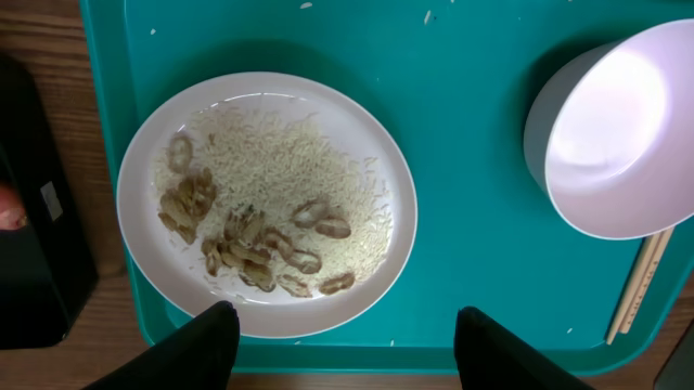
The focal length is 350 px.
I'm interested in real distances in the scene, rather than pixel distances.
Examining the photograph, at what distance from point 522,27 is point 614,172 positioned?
0.397ft

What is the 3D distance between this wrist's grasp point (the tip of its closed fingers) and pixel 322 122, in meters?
0.143

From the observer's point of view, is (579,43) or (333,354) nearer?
(579,43)

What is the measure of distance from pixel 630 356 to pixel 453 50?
302 millimetres

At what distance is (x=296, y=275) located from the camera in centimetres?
25.4

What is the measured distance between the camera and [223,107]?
0.207 metres

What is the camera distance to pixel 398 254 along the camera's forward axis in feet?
0.792

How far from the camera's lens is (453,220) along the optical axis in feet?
0.831

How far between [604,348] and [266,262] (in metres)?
0.305

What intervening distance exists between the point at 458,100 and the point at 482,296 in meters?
0.159

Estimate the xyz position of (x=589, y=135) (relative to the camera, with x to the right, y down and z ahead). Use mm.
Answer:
(159, -40, 229)

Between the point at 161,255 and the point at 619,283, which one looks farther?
the point at 619,283

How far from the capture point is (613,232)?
0.213m

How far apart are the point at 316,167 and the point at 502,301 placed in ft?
0.626

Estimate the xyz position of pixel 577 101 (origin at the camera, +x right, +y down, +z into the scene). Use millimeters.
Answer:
(144, -60, 220)

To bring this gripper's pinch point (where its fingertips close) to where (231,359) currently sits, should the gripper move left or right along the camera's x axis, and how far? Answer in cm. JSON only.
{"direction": "left", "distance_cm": 3.0}

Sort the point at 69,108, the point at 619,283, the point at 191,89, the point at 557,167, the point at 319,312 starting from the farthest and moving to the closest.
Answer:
the point at 619,283
the point at 319,312
the point at 557,167
the point at 69,108
the point at 191,89

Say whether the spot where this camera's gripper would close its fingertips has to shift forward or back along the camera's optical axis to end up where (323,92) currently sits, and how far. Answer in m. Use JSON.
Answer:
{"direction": "forward", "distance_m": 0.100}

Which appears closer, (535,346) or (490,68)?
(490,68)

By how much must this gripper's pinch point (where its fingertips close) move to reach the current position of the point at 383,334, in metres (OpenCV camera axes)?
(0.031, 0.082, 0.199)

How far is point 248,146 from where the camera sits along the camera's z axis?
21.4cm

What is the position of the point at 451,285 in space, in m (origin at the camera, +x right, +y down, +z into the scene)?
(0.082, 0.070, 0.277)

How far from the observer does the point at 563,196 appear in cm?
23.2

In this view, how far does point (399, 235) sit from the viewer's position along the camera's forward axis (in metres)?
0.241

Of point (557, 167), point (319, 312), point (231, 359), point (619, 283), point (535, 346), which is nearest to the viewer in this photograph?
point (231, 359)

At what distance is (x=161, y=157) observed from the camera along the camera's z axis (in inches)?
8.48

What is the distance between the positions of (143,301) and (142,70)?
0.158 m
